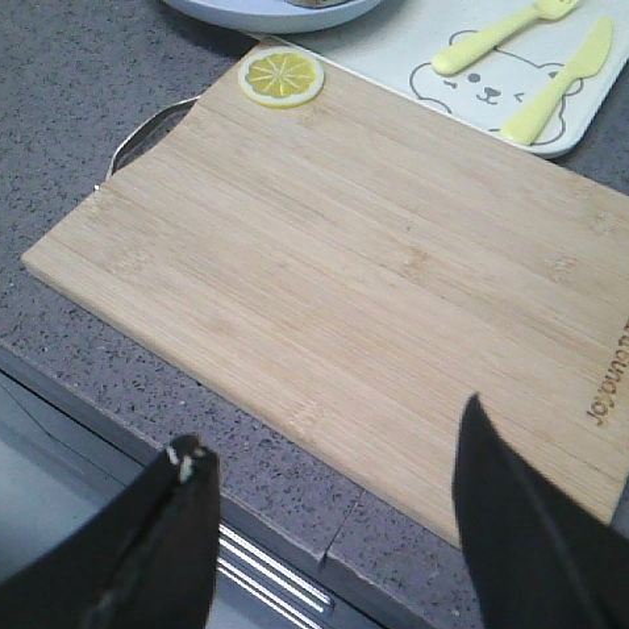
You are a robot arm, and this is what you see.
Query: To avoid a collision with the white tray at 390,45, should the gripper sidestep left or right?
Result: left
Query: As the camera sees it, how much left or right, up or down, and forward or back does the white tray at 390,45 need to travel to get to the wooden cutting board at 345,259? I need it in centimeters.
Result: left: 4, down: 17, back: 12
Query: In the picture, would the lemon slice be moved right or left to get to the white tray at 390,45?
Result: right
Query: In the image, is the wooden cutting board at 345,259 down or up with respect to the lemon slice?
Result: down
